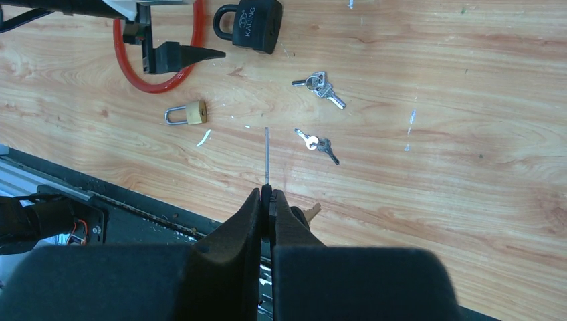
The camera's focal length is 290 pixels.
How far is the surface at x=442, y=73 from where the picture was taken (cm)? Tell me briefly. Roughly 27.4 cm from the viewpoint.
Straight-line distance, the surface at x=531, y=91 to the surface at x=385, y=105 (cm)? Tell me briefly. Straight line: 12.1 cm.
Given the surface at x=261, y=21 and the surface at x=531, y=91, return the one closer to the camera. Tell me briefly. The surface at x=531, y=91, by the look of it.
How far from the surface at x=563, y=180 is the surface at x=144, y=305 (cm)? Tell me briefly. About 33.6 cm.
Distance of the surface at x=563, y=180 from the lens (cm)? Answer in a sentence. It's about 24.6 cm away.
Give me the direct distance from the surface at x=121, y=307 to the surface at x=442, y=73. I need it in cm. Tell me briefly. Just about 31.5 cm.
I need to know: is the surface at x=121, y=307 nearer the camera than the surface at x=385, y=105 is? True or false? true
